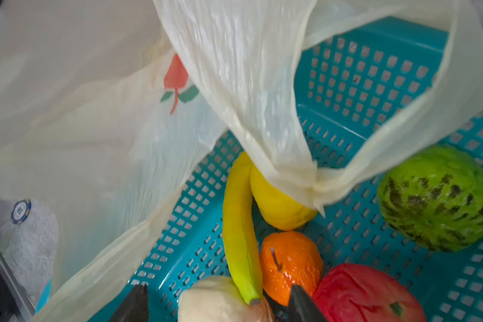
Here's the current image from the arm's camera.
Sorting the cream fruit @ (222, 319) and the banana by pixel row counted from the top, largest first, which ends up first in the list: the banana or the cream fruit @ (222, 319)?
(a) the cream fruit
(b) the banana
(a) the cream fruit
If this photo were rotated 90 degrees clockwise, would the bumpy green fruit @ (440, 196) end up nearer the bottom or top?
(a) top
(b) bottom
(b) bottom
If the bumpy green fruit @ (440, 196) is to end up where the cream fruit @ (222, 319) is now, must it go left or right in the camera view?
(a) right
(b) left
(b) left
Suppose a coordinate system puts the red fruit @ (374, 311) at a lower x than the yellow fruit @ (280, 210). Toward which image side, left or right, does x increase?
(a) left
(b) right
(a) left
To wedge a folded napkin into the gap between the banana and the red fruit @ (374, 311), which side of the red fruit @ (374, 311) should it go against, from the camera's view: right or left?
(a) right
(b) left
(b) left
